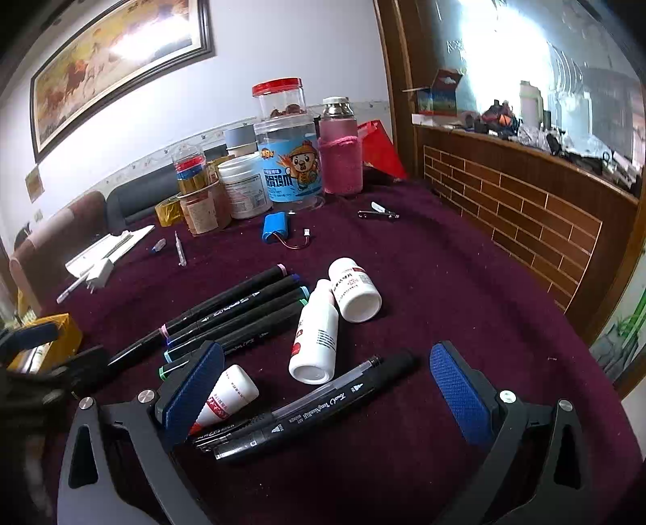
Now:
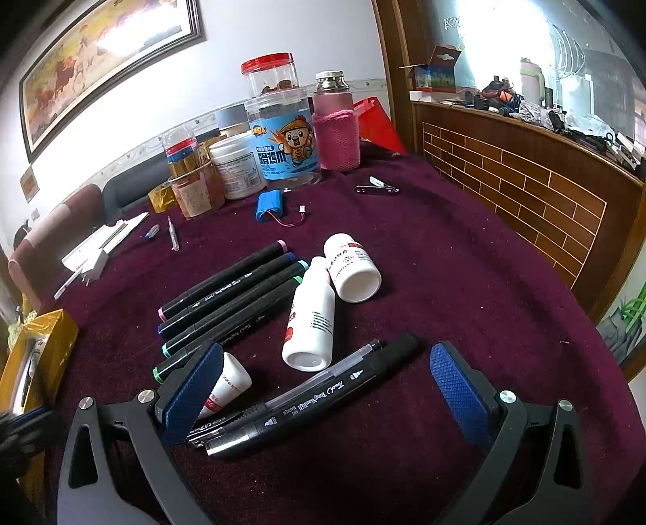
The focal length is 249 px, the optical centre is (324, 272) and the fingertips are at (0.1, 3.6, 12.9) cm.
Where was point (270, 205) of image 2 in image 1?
[276, 227]
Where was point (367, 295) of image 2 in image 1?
[368, 315]
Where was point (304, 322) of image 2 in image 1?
[310, 339]
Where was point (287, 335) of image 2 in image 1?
[294, 350]
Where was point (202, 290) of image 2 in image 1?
[210, 307]
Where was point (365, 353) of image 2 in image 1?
[365, 368]
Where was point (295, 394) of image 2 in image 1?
[300, 404]
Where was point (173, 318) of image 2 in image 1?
[180, 332]
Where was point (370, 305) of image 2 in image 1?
[371, 325]
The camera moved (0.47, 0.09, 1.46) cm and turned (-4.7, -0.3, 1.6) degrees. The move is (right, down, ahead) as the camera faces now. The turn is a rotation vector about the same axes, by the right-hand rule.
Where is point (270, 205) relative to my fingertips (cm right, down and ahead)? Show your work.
Match in image 1: (276, 227)
Lens distortion: small
Corrected for the turn = (276, 227) rotated by (4.7, 0.3, -1.6) degrees = (275, 207)
Shift in x = 275 - 270 = 5 px, too small to triangulate
Estimated depth ≈ 31.1 cm
Right of the camera ≈ -7.1 cm
Down from the camera ≈ -8.8 cm
From the fingertips = (right, down, depth) - fingertips = (-7.1, -8.8, 31.1) - (0.1, 3.6, 12.9) = (-7.2, -12.4, 18.2) cm
Between the fingers? no
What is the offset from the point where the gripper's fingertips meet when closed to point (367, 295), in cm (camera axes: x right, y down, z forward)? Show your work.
Match in image 1: (368, 315)
Lens distortion: small
Corrected for the turn = (368, 315) rotated by (4.7, 0.3, -1.6) degrees = (370, 293)
Shift in x = 370 - 367 = 3 px, too small to triangulate
Estimated depth ≈ 18.3 cm
Right of the camera = (x - centre x) * depth / focal length = (367 - 324) * 18.3 / 249 = 3.2 cm
Down from the camera = (y - centre y) * depth / focal length = (295 - 272) * 18.3 / 249 = 1.7 cm
From the fingertips = (right, down, depth) - fingertips = (3.2, 1.7, 18.3) - (0.1, 3.6, 12.9) = (3.1, -1.9, 5.4) cm
Between the fingers? no
